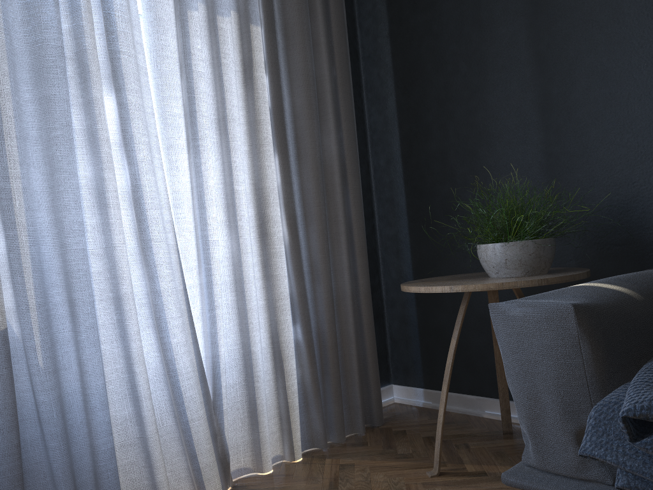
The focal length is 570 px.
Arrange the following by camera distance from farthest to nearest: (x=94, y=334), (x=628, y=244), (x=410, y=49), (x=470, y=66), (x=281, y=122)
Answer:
(x=410, y=49) → (x=470, y=66) → (x=281, y=122) → (x=628, y=244) → (x=94, y=334)

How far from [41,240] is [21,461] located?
1.88 feet

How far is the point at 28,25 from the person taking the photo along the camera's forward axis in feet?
5.09

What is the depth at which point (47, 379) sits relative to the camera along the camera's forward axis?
1480 mm

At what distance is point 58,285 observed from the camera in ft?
5.12

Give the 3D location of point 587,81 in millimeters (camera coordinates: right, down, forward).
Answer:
(902, -594, 1953)

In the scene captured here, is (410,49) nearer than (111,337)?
No

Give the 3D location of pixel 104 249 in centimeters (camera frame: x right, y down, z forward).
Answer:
(-63, -1, 162)

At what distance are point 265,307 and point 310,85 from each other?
87cm

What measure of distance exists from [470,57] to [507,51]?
162 millimetres

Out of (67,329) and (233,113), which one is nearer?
(67,329)

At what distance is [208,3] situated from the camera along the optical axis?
1944mm

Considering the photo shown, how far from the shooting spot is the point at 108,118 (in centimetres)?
169

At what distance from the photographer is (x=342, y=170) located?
7.73 ft

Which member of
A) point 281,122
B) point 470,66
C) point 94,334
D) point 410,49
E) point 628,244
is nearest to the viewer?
point 94,334

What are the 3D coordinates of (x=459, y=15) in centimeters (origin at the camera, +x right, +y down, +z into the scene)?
(54, -97, 231)

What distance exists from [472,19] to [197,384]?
174cm

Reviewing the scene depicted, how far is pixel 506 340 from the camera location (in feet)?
4.11

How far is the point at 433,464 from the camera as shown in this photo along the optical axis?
182 cm

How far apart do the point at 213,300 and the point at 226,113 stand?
64cm

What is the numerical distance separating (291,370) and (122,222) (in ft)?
2.63

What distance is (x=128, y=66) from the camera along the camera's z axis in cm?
169

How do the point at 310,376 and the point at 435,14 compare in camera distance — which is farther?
the point at 435,14
